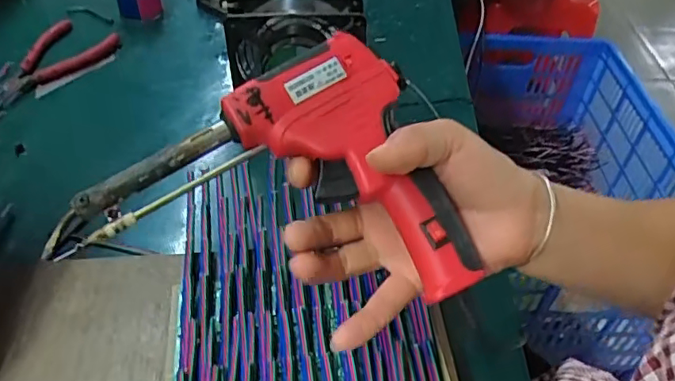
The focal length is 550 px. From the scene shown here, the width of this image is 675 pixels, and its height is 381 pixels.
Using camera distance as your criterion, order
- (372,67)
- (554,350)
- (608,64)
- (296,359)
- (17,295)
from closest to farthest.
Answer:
1. (372,67)
2. (296,359)
3. (17,295)
4. (554,350)
5. (608,64)

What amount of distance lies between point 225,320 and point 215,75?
1.088 ft

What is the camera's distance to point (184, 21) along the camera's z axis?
0.66 meters

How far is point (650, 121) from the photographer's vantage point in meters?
1.10

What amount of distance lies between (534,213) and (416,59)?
352 millimetres

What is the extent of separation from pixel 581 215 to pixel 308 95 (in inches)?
7.30

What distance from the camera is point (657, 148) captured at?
1.08 metres

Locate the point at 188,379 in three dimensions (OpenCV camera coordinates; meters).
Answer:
(-0.086, 0.109, 0.321)

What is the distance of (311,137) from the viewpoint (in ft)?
0.94

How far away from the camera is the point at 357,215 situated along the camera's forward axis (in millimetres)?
309

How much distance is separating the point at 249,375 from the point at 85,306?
0.411 ft

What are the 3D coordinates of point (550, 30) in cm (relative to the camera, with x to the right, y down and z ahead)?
(55.2, -41.4, 143.7)

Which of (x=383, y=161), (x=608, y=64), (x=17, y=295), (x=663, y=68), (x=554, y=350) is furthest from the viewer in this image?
(x=663, y=68)

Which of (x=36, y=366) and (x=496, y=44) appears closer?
(x=36, y=366)

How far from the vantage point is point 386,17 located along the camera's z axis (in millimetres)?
678

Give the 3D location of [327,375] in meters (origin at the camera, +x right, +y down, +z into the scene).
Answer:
(-0.006, 0.109, 0.327)

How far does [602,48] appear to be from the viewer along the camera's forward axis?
1.23m

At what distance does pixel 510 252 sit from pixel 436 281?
0.171 feet

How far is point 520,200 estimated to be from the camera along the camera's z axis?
0.981 feet

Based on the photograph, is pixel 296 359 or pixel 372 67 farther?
pixel 296 359

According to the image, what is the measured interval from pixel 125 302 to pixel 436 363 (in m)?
0.20

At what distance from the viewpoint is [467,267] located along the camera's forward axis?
0.28m

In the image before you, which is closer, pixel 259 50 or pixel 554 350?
pixel 259 50
